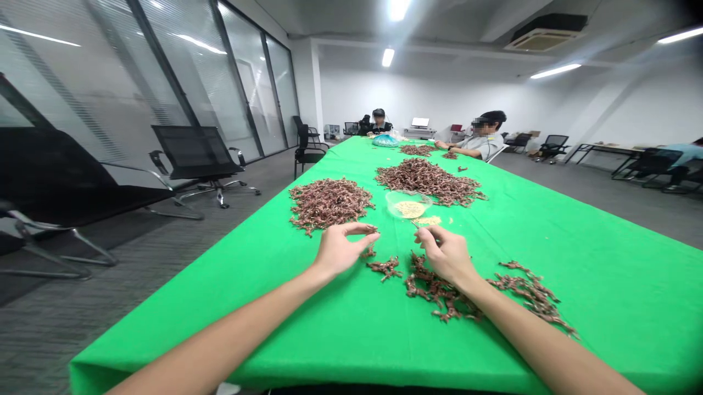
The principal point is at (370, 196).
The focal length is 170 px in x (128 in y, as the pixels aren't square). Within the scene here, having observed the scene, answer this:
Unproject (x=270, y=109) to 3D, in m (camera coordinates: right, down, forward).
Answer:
(-3.137, -3.650, 5.466)

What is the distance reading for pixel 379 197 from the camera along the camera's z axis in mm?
633

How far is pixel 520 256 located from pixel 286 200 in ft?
2.153

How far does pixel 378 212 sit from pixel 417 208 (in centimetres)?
12.1

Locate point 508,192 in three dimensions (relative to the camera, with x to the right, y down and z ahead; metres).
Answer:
(0.611, -0.027, 0.768)

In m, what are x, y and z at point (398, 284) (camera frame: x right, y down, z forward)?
(0.050, 0.207, 0.308)

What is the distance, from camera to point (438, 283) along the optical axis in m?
0.309

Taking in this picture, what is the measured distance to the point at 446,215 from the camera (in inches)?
21.78

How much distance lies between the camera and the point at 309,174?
83.3 cm

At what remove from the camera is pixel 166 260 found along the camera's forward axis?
1.087 meters

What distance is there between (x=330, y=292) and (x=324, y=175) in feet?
2.192

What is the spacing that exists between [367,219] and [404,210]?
0.125 m

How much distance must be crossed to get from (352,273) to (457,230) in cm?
32.0

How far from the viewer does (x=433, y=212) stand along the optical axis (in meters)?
0.565

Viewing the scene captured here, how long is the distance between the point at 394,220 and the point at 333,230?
0.255m

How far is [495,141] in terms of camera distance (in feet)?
5.492

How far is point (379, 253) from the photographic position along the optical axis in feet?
1.221

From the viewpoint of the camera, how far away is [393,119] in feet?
20.164
